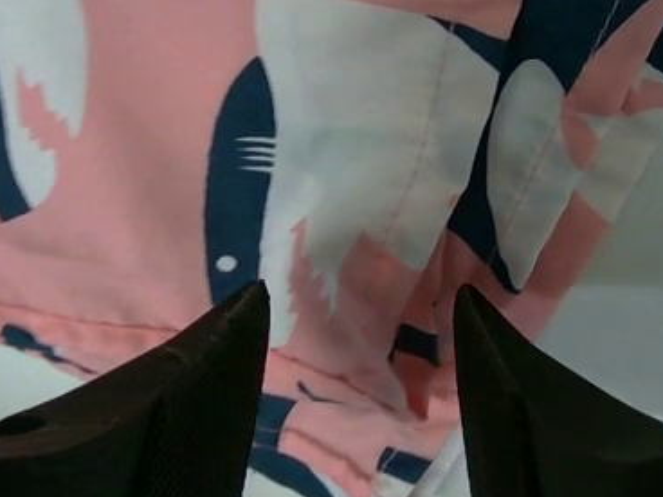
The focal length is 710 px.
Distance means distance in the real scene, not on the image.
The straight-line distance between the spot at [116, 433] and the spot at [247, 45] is 7.8 centimetres.
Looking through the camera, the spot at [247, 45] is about 13.0 centimetres away.
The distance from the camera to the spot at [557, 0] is 10.4 centimetres.
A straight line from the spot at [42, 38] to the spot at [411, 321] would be 9.6 centimetres long.
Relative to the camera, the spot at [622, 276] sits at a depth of 13.9 centimetres.
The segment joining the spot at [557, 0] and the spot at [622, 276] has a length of 6.1 centimetres.
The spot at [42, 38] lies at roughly 14.5 centimetres from the camera.
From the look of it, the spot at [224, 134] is 14.4 centimetres from the camera.
